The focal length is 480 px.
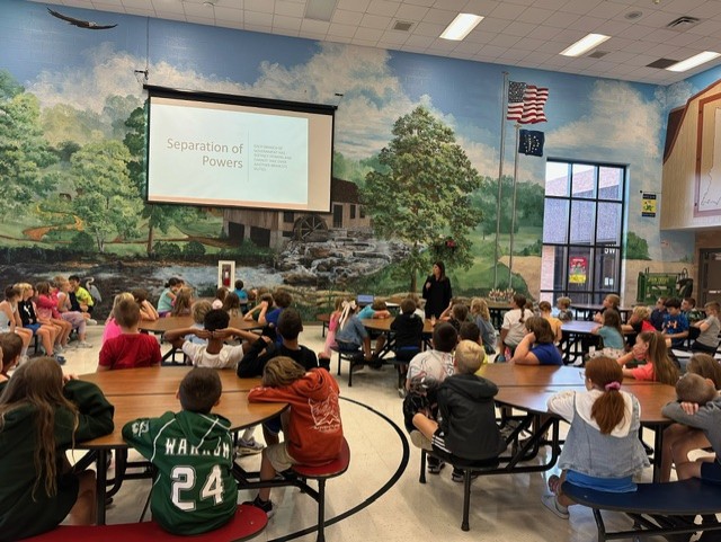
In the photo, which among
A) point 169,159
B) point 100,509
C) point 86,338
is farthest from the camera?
point 169,159

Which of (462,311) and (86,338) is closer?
(462,311)

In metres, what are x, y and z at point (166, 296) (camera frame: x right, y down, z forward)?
(-3.04, 0.41, 7.53)

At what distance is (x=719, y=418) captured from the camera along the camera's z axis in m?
2.61

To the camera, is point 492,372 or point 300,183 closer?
point 492,372

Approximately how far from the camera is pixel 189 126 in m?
10.4

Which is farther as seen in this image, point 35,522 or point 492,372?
point 492,372

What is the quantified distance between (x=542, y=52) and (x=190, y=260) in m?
9.49

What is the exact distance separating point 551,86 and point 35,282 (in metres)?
12.9

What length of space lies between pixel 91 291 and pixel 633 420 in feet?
33.7

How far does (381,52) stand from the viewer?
11.5 metres

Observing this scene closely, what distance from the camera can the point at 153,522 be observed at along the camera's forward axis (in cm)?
209

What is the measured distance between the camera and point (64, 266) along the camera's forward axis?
393 inches

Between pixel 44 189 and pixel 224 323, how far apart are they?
863 cm

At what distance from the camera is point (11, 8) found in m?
9.57

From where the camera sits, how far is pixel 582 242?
518 inches

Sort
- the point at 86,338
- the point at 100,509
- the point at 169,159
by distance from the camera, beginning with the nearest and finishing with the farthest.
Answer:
the point at 100,509
the point at 86,338
the point at 169,159

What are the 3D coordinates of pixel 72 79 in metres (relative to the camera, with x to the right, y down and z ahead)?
(-5.91, -3.93, 9.87)

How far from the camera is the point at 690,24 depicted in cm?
984

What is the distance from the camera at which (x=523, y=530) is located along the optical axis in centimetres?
292

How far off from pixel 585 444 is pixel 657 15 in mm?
10381

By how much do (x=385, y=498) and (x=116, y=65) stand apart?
1037cm

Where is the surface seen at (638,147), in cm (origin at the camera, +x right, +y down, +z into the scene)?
(755, -337, 1307)
